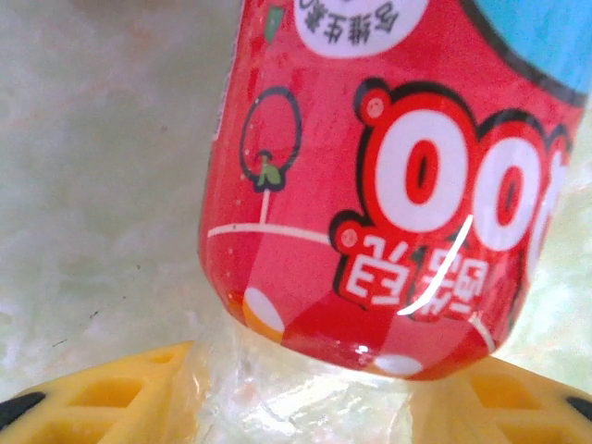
Query: In terms of distance from the camera, does the spot at (128,378) exceed the spot at (215,119)?
Options: No | Yes
Result: No
Query: Is the spot at (165,35) set back farther from the camera than the spot at (578,212)?
Options: Yes | No
Result: No
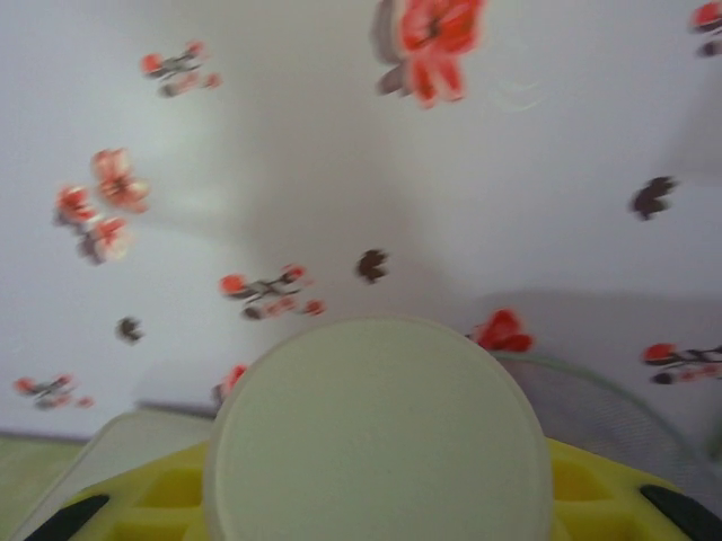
Query: In terms of distance from the camera, does the spot at (492,247) exceed the spot at (621,389)?
Options: Yes | No
Result: Yes
Query: Is the spot at (675,507) set back farther from the camera than the spot at (477,65)?
Options: Yes | No
Result: No
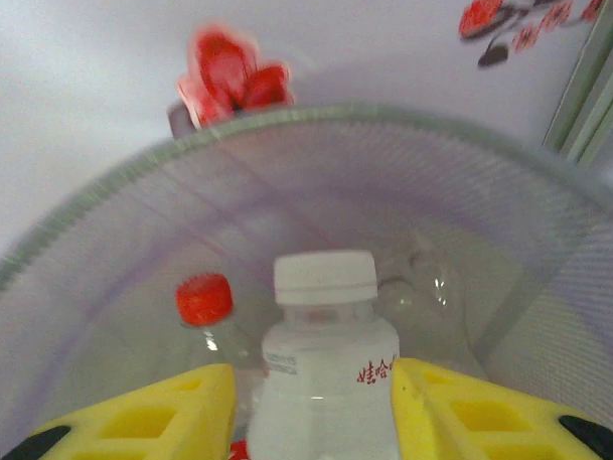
Query: In terms of distance from the camera, does the spot at (107,226) exceed the spot at (18,141)?
Options: Yes | No
Result: No
Query: Is the spot at (175,340) set back farther from the camera than the spot at (315,155)?
Options: Yes | No
Result: Yes
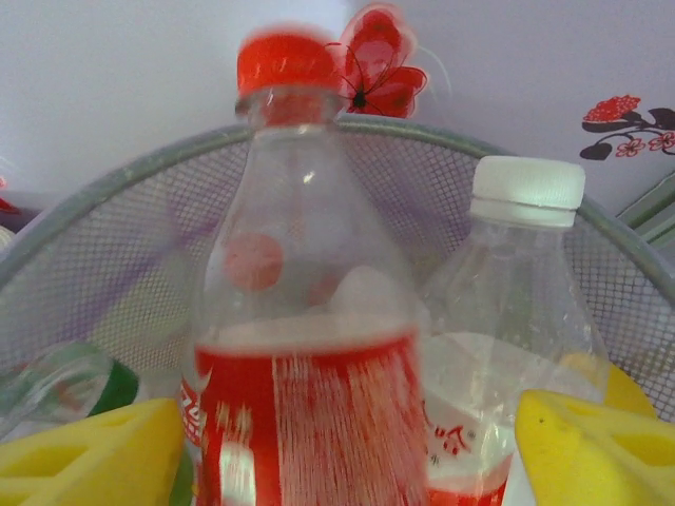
Query: In terms of distance from the camera, does the spot at (72,137) exceed the spot at (156,66)?
Options: Yes | No
Result: Yes
Query: Is the spot at (569,177) set back farther from the camera than the spot at (524,71)?
Options: Yes | No
Result: No
